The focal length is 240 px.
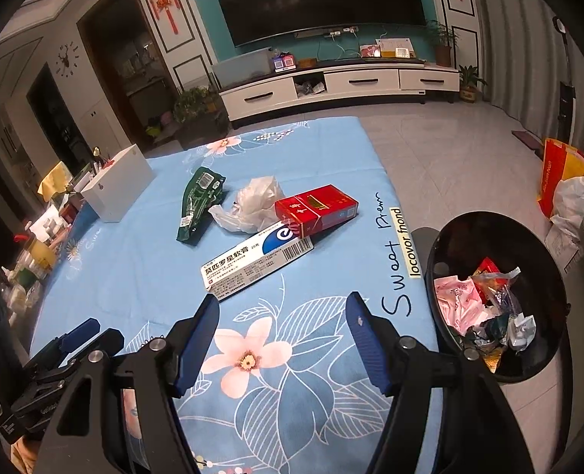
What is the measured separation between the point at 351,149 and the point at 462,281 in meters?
0.30

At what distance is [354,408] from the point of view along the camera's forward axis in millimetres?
157

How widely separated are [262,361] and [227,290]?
9.3 centimetres

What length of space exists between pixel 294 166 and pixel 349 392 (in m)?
0.36

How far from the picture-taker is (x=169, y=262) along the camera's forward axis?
1.072 feet

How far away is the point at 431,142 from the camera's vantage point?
1131mm

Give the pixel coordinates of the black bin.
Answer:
(544, 254)

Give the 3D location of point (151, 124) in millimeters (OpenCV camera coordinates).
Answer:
(-2019, -1633, 2681)

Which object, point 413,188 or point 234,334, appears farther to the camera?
point 413,188

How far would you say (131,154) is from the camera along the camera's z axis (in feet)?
1.59

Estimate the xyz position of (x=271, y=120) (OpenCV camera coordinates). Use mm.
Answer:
(-168, -972, 1785)

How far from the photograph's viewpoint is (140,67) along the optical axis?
250.1 cm

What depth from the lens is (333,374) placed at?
0.18 m

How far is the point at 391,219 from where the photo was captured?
28.2 centimetres

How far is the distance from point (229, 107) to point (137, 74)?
2.75m

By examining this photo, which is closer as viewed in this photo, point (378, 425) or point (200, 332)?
point (200, 332)

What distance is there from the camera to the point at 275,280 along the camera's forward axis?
0.871 ft

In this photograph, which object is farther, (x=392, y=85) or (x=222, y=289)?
(x=392, y=85)
